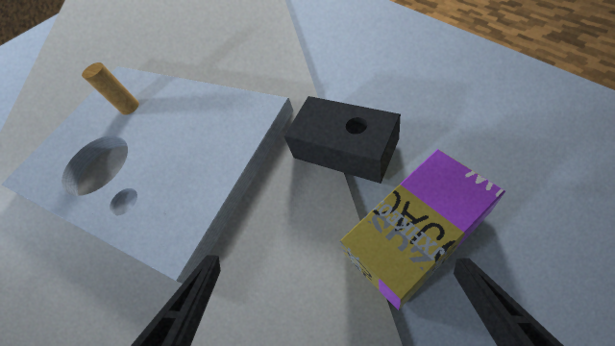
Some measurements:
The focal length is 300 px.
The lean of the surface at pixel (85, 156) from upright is 0°.
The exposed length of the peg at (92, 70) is 39 mm.
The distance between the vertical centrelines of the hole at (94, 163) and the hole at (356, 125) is 195 mm.
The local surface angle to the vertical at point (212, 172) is 90°.
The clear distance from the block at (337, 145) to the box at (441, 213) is 16 mm.
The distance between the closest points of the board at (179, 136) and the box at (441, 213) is 77 mm.
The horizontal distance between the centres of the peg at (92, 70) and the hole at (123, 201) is 95 mm.
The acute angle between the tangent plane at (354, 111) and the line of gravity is 90°.
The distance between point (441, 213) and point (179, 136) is 182 mm.
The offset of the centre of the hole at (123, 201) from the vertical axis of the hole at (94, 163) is 52 mm.
